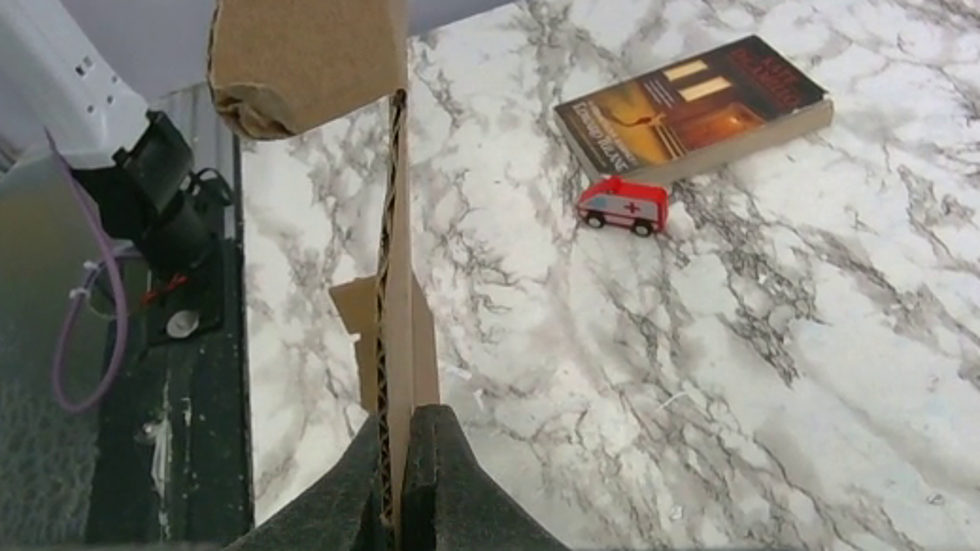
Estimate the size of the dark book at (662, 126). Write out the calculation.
Real size ≈ 19.8 cm
Opposite edges: (580, 157), (803, 75)
Apparent size = √((803 − 580)² + (157 − 75)²) = 238 px
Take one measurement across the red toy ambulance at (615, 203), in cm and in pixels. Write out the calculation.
Real size ≈ 6.7 cm
Opposite edges: (581, 197), (666, 212)
Apparent size = √((666 − 581)² + (212 − 197)²) = 86 px
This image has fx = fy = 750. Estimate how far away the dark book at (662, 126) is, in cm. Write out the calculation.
Depth = focal length × real size ÷ apparent size = 750 × 19.8 ÷ 238 = 62.4 cm
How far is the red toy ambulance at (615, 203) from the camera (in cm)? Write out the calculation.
Depth = focal length × real size ÷ apparent size = 750 × 6.7 ÷ 86 = 58.4 cm
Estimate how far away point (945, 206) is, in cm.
53.7
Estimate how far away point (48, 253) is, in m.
0.758
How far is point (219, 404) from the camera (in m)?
0.591
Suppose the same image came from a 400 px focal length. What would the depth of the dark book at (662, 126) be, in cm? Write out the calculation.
Depth = focal length × real size ÷ apparent size = 400 × 19.8 ÷ 238 = 33.3 cm
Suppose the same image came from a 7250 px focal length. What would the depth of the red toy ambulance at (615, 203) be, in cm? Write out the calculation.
Depth = focal length × real size ÷ apparent size = 7250 × 6.7 ÷ 86 = 564.8 cm
